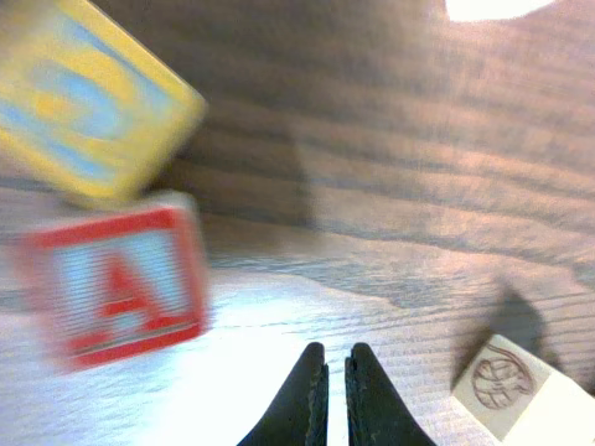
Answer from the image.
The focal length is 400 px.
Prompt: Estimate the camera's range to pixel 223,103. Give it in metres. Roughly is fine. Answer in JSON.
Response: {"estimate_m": 0.11}

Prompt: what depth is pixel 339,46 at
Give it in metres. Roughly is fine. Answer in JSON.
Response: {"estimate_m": 0.12}

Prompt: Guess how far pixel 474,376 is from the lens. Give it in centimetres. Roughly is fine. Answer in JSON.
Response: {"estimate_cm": 14}

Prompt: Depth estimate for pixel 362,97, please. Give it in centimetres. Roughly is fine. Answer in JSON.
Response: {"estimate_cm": 12}

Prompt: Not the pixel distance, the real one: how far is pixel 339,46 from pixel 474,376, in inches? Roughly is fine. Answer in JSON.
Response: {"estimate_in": 5}

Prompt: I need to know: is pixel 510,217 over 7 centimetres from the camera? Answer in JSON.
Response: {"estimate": true}

